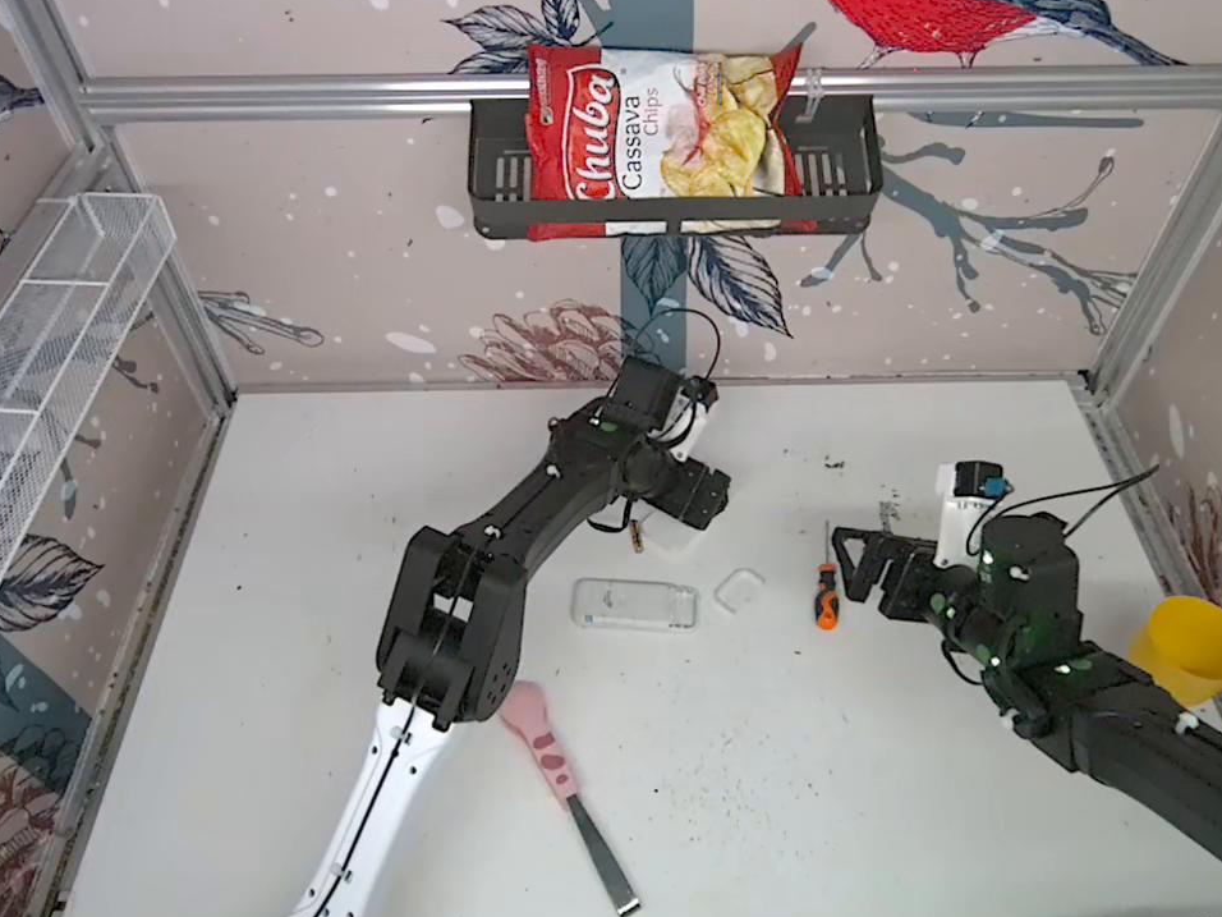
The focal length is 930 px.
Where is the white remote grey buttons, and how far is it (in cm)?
(598, 604), 100.6 cm
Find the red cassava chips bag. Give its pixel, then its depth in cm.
(619, 140), 88.7 cm
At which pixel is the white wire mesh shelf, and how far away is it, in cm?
(5, 389), 80.3 cm
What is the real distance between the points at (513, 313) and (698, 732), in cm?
57.9
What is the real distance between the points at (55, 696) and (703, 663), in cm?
65.6
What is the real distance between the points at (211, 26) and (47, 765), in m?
0.745
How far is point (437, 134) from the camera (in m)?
1.019
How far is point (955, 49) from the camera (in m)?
0.952
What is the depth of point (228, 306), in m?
1.177
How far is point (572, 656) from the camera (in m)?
0.977
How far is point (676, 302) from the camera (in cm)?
119.7
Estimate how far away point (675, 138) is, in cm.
88.7
